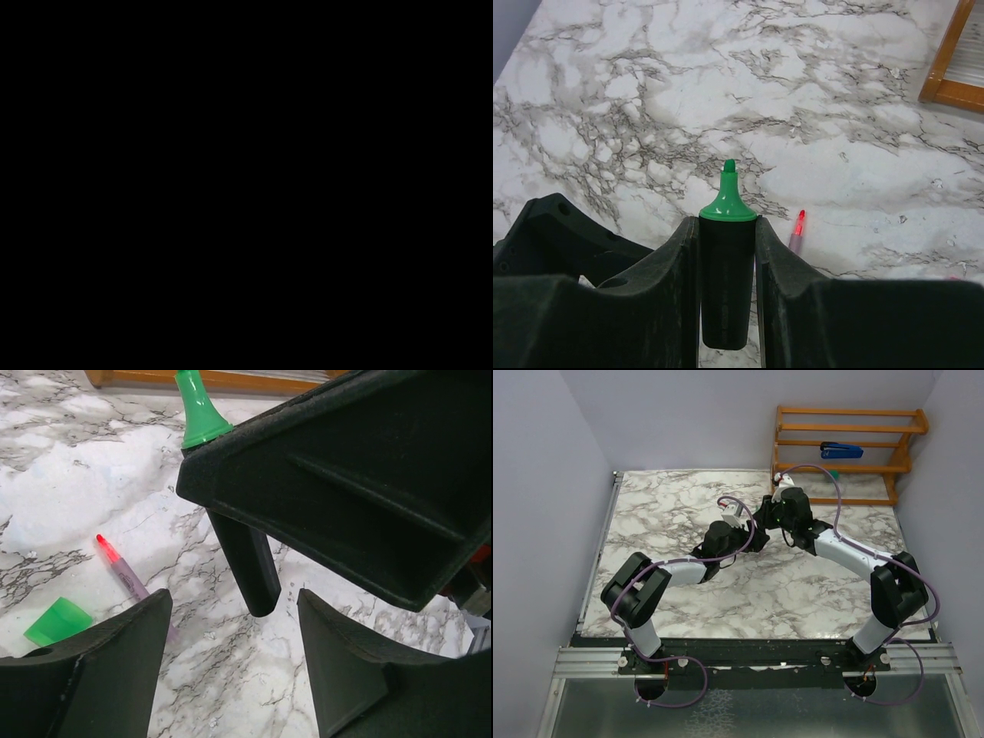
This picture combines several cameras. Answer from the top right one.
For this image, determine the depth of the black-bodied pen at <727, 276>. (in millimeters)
142 millimeters
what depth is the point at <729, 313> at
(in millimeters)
148 millimeters
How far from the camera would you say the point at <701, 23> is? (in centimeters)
40.1 centimeters
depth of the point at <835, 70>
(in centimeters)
32.7 centimeters
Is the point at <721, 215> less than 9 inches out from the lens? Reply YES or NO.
YES
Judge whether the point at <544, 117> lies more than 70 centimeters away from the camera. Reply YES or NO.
NO
